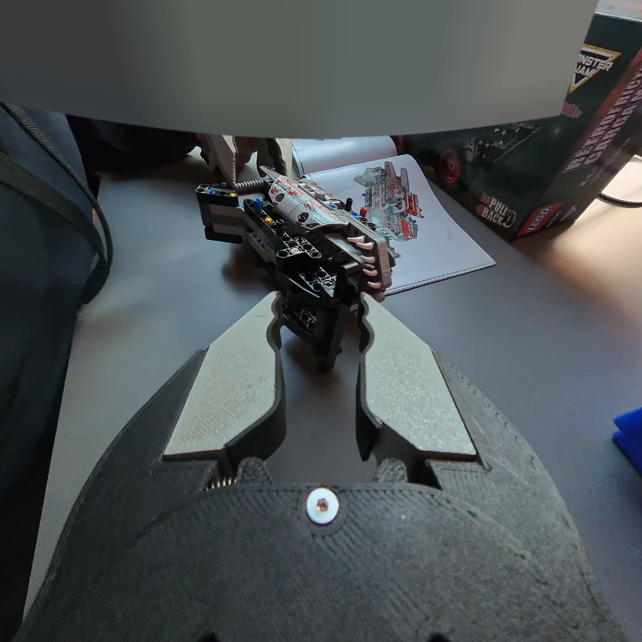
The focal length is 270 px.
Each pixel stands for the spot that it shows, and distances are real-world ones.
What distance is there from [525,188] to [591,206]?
130mm

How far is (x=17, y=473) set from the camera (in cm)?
14.9

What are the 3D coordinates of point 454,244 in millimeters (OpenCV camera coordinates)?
(126, -72, 254)

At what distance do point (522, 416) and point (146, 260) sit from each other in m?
0.32

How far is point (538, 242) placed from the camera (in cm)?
25.4

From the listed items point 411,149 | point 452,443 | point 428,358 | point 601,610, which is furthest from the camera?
point 411,149

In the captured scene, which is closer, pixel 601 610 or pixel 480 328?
pixel 601 610

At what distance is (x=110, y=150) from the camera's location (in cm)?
31.9

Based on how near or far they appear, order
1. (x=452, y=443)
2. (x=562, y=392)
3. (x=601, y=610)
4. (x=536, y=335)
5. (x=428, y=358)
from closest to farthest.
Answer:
1. (x=601, y=610)
2. (x=452, y=443)
3. (x=428, y=358)
4. (x=562, y=392)
5. (x=536, y=335)

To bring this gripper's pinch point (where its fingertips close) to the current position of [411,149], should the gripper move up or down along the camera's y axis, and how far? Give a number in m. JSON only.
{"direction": "up", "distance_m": 0.195}

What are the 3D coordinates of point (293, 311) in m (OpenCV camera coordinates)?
(-0.017, -0.006, 0.173)

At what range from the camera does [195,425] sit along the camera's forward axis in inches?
2.69

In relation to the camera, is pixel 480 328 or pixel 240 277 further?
pixel 240 277

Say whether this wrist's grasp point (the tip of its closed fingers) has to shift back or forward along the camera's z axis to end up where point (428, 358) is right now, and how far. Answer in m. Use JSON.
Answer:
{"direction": "back", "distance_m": 0.062}

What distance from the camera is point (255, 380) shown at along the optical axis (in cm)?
8.2

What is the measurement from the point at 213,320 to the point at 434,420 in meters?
0.18

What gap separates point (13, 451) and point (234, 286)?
16.4cm

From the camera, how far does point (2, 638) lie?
0.390ft

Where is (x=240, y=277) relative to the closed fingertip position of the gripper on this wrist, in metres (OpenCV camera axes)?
(-0.070, -0.024, 0.083)

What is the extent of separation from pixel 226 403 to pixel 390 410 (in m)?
0.04

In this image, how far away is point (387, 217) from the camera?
27.6 centimetres

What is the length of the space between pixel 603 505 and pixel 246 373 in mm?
197

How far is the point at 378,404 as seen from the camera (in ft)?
0.24

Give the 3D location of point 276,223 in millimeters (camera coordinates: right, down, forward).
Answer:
(-29, -64, 175)

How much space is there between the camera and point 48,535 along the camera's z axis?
0.14m

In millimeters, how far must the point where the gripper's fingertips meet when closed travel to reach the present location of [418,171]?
240

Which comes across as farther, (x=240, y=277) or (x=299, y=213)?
(x=240, y=277)
